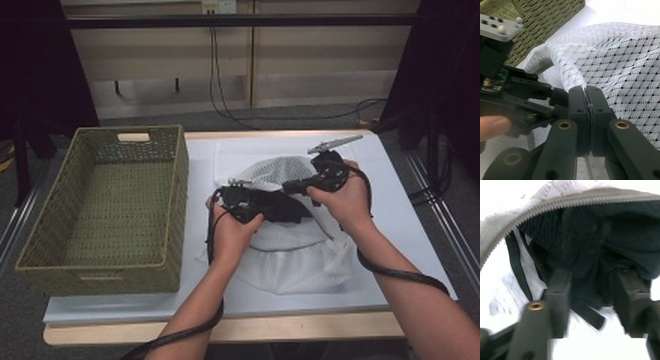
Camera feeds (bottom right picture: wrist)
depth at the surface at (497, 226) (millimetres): 76
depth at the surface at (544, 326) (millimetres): 59
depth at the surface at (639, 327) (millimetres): 74
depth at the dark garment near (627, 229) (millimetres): 84
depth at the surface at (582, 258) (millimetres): 95
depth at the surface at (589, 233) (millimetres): 87
